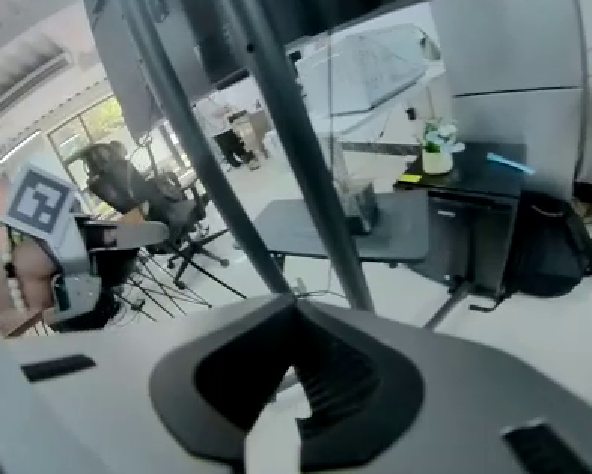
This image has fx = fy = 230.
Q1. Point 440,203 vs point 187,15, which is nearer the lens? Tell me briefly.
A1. Between point 440,203 and point 187,15, the one more in the foreground is point 187,15.

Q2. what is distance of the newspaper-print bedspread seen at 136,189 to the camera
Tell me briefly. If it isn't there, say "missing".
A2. missing

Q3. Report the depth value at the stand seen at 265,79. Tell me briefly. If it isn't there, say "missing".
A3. Relative to the camera, the stand seen at 265,79 sits at a depth of 215 mm.

